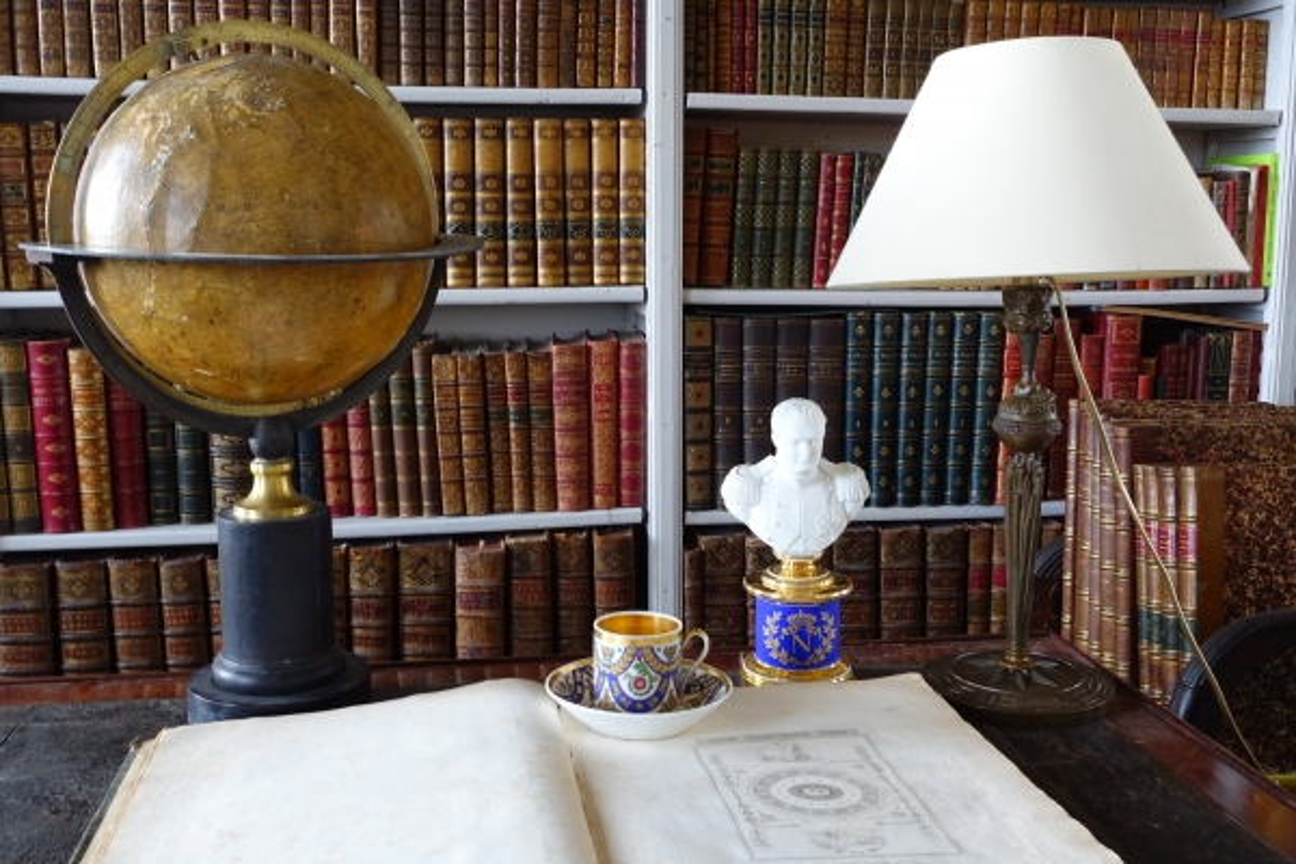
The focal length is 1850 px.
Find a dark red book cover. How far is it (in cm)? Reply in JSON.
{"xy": [52, 435], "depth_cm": 206.8}
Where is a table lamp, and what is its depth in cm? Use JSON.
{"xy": [1029, 232], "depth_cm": 128.0}
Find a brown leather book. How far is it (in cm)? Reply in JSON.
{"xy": [571, 422], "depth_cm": 216.3}
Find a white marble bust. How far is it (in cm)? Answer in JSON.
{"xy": [795, 487], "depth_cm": 142.6}
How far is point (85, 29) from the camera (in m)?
2.029
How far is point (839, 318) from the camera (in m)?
2.200
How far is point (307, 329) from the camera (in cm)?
133.9
